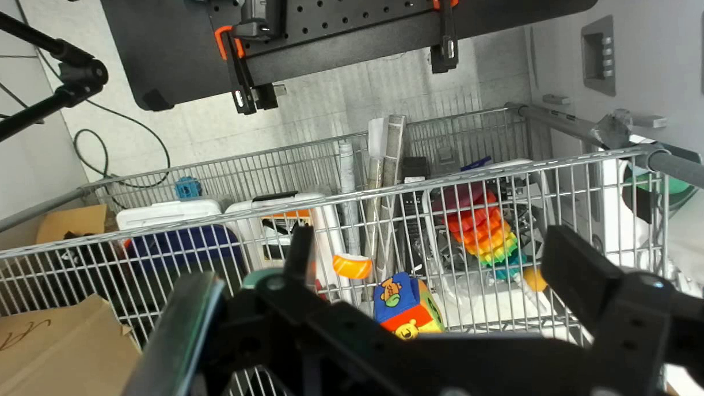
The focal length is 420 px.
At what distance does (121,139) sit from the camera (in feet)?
4.67

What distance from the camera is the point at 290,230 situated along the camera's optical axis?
3.363 ft

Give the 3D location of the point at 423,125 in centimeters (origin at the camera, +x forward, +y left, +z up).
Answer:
(128.5, -21.8, 22.1)

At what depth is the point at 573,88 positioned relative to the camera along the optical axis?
3.050ft

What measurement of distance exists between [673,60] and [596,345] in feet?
2.25

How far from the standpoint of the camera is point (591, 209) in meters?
0.90

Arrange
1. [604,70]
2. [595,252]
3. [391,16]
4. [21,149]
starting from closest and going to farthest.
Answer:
[595,252] < [391,16] < [604,70] < [21,149]

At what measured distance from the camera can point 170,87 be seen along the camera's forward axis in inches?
24.28

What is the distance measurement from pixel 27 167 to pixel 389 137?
1.06 meters

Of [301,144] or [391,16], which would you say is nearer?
[391,16]

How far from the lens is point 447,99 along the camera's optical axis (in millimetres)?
1275

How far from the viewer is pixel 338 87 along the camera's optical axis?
50.82 inches

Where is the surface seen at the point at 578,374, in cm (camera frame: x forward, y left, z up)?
(8.2, -4.4, -3.5)

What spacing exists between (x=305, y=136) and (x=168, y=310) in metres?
1.28

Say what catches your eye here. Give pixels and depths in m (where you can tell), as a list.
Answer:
- wire shelf (357, 196)
- cube (402, 305): 0.599 m

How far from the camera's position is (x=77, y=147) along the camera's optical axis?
144.6cm

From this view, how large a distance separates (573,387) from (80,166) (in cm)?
170.1

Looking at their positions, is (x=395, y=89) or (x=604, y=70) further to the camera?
(x=395, y=89)
